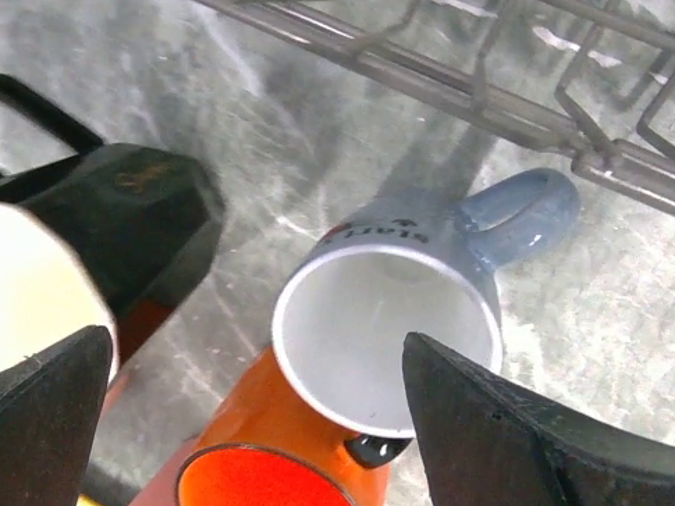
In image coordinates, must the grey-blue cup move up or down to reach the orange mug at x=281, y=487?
down

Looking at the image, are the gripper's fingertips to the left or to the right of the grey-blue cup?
left

